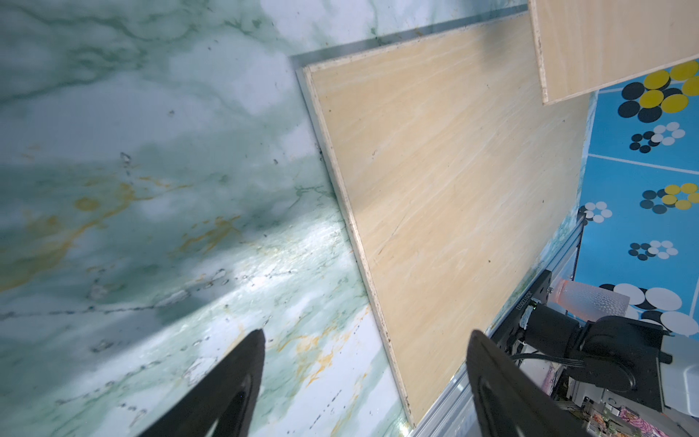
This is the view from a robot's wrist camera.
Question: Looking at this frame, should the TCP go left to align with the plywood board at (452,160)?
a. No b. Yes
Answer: a. No

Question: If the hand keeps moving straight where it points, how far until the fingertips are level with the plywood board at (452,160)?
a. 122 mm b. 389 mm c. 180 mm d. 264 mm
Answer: a. 122 mm

